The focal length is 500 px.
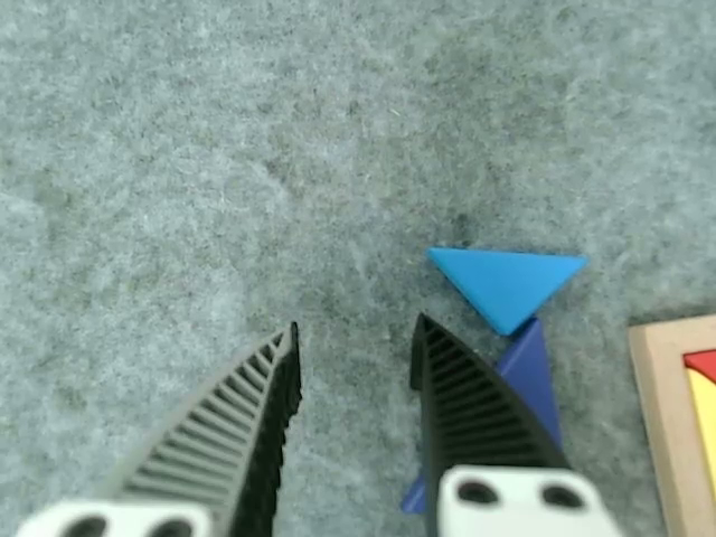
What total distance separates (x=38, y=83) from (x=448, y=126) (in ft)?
0.439

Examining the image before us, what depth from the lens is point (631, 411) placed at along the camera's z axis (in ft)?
0.502

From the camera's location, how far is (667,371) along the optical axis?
148mm

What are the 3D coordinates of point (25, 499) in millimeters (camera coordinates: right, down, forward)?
(-94, 65, 143)

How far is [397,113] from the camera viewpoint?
166 mm

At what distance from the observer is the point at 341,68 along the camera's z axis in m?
0.168

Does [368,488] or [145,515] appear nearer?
[145,515]

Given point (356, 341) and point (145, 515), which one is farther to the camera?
point (356, 341)

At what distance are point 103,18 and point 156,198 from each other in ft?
0.217

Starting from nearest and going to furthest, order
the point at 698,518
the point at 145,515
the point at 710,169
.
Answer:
the point at 145,515
the point at 698,518
the point at 710,169

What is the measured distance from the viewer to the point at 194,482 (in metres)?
0.079

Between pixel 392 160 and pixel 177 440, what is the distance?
0.356ft

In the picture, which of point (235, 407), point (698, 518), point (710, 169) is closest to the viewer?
point (235, 407)

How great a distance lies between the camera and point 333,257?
0.157m

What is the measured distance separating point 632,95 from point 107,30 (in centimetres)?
17.6

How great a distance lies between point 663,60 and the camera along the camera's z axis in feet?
0.563

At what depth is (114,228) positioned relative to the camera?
0.156 m

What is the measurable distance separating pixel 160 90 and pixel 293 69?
0.044 m

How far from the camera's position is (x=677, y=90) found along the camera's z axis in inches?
6.70

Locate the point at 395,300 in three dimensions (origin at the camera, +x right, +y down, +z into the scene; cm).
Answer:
(1.2, 0.9, 15.5)

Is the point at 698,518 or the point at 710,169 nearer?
the point at 698,518

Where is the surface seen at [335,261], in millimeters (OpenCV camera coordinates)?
(-7, -3, 157)

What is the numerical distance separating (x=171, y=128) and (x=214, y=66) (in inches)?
0.99
